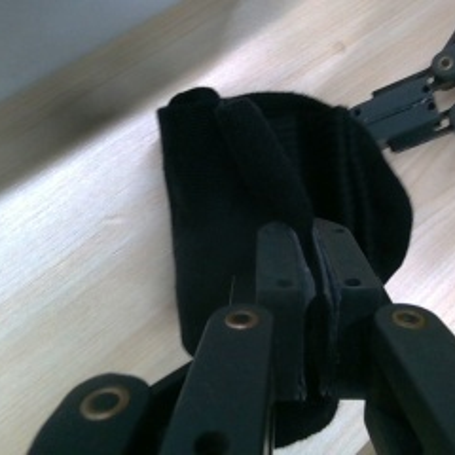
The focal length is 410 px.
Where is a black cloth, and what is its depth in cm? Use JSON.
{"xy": [272, 156], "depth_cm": 10.8}
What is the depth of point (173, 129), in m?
0.141
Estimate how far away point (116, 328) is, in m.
0.154
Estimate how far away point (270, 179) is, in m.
0.108
